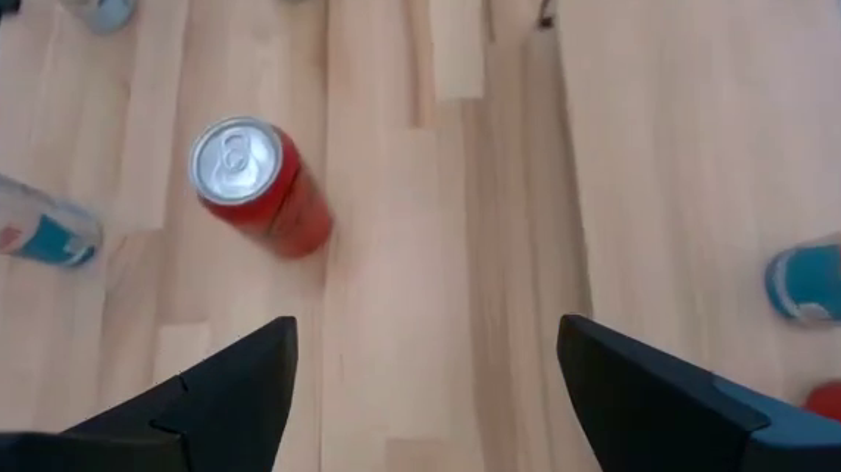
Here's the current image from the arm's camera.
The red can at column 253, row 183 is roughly 5.7 cm across.
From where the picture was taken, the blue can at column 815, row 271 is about 26.0 cm away.
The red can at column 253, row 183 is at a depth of 26.6 cm.
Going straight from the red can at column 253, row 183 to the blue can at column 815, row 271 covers 31.3 cm.
